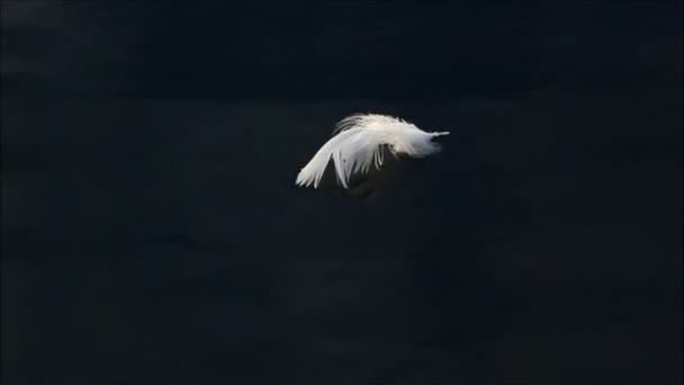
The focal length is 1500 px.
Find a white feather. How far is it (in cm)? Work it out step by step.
Location: (366, 146)
Opposite edges: (299, 171), (447, 132)
Span in the image = sqrt((447 - 299)^2 + (171 - 132)^2) = 153 px
Actual span ≈ 8.0 cm
Distance from the camera = focal length * actual span / span in the image = 1500 * 8.0 / 153 = 78.4 cm
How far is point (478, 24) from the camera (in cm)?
81.5
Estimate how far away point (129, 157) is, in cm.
80.7
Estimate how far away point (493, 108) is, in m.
0.797
